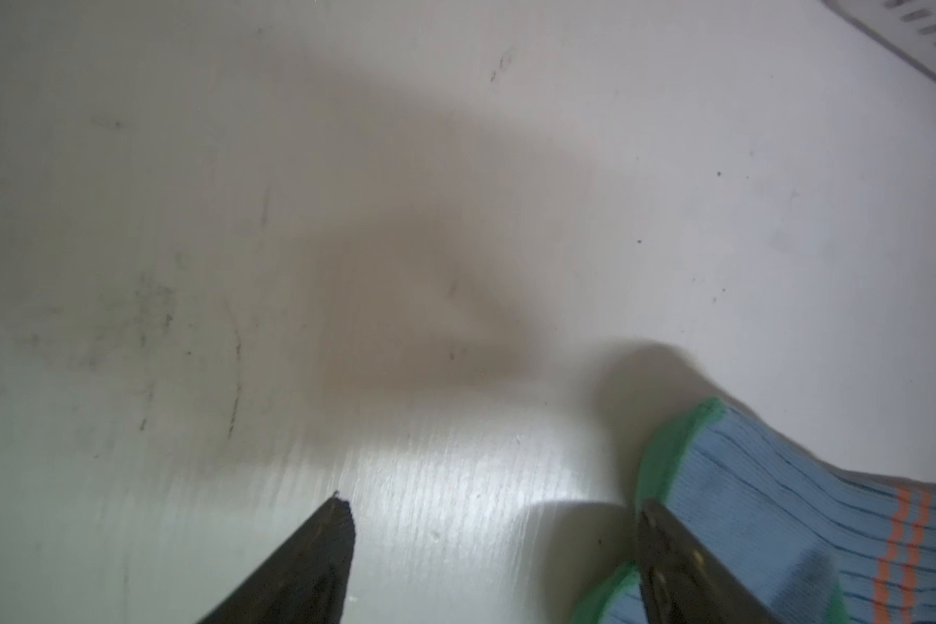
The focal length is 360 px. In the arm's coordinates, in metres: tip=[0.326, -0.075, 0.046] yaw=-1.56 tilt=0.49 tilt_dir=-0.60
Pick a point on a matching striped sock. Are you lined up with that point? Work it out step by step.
Matching striped sock: at (856, 553)
Going straight down, the gripper lands at: (466, 458)
Gap right in the picture ≈ 0.202 m
Gap up in the picture ≈ -0.072 m
Picture right, in the arm's axes = (cos(yaw), sin(yaw)) = (cos(-1.56), sin(-1.56)) = (0.011, -1.000)
Picture up, in the arm's axes = (-sin(yaw), cos(yaw)) = (1.000, 0.011)
Move = gap right · picture right + gap up · picture up = 0.202 · (0.011, -1.000) + (-0.072) · (1.000, 0.011) = (-0.070, -0.203) m
Goal = tip + move = (0.326, -0.075) + (-0.070, -0.203) = (0.256, -0.278) m
Length of the move = √((-0.070)² + (-0.203)²) = 0.215 m
Lined up (within 0.02 m)? 0.215 ≥ 0.02, so no
